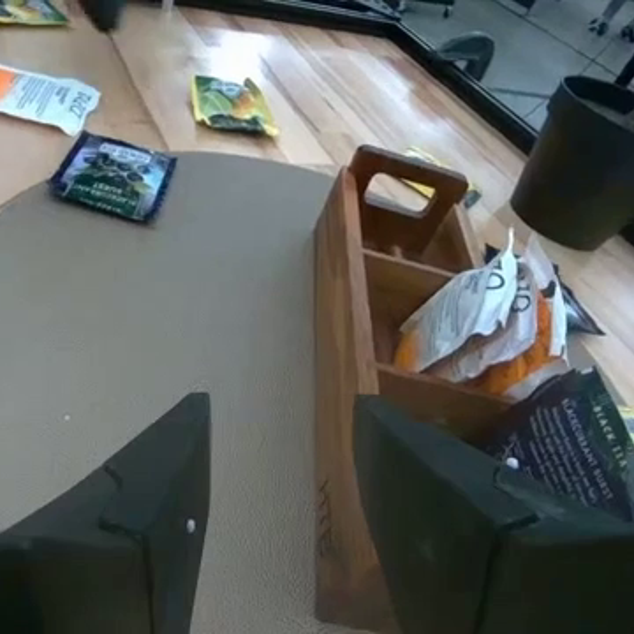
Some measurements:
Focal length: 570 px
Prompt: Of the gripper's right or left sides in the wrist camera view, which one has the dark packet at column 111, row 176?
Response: left

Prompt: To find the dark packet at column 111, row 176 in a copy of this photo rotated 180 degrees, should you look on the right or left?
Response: right

